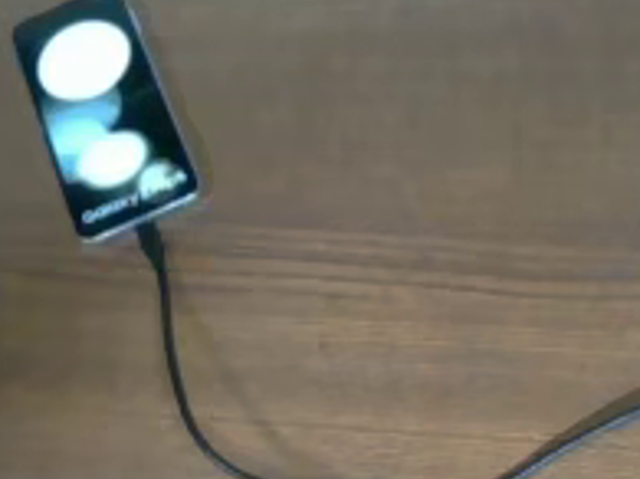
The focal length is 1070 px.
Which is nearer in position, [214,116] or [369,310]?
[369,310]

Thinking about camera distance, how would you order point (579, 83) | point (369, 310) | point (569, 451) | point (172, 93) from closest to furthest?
point (569, 451), point (369, 310), point (579, 83), point (172, 93)

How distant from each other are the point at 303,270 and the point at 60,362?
0.132 metres

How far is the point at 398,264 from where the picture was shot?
532 millimetres

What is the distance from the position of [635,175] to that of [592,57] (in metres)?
0.076

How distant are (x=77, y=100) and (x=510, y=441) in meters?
0.314

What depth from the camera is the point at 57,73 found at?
0.626m

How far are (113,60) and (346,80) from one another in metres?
0.139

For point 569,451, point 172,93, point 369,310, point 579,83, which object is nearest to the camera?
point 569,451

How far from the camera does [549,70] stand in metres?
0.572

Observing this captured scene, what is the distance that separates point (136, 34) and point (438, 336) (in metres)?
0.264

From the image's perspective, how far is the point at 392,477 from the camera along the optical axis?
48.1 centimetres

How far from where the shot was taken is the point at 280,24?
62.1cm

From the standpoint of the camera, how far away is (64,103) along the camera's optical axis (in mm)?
616

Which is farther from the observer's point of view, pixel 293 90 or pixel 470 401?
pixel 293 90

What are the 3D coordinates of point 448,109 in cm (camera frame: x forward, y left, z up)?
(57.1, -6.8, 6.8)

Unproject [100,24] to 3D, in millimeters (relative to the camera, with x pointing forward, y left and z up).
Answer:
(639, 131, 128)

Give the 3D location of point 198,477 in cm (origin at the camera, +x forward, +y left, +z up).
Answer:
(49.7, 5.7, -11.2)

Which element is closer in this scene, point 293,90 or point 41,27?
point 293,90

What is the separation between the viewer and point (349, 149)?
57.0 centimetres

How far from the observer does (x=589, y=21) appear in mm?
584

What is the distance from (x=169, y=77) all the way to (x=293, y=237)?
13.6 cm

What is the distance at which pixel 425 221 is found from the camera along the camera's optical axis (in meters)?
0.541
